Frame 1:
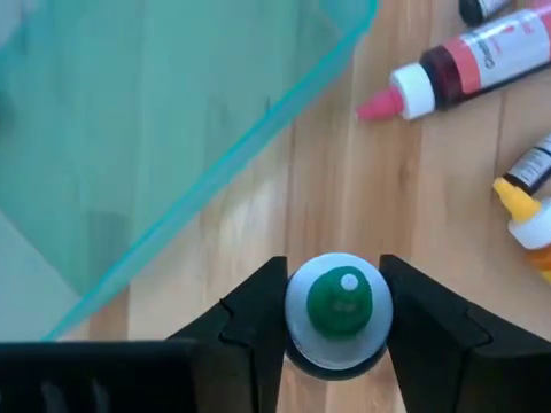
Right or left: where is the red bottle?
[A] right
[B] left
[A]
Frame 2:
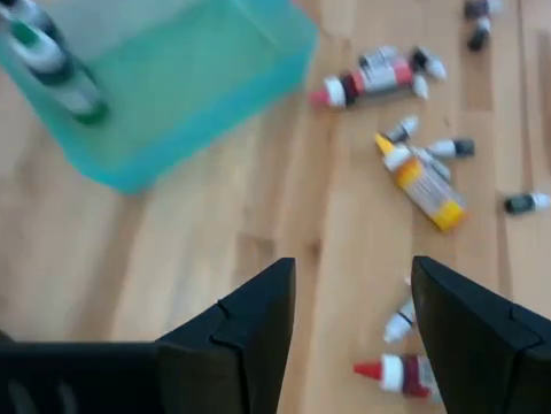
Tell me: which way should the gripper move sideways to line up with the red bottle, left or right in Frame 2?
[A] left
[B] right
[B]
